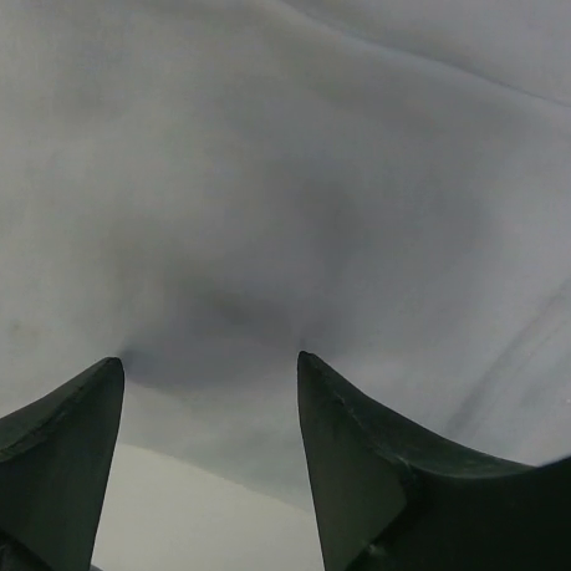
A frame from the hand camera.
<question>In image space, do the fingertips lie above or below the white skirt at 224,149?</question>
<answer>below</answer>
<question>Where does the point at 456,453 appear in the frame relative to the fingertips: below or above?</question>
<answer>below</answer>
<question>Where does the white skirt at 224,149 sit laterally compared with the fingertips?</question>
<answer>right: 0.5 centimetres</answer>
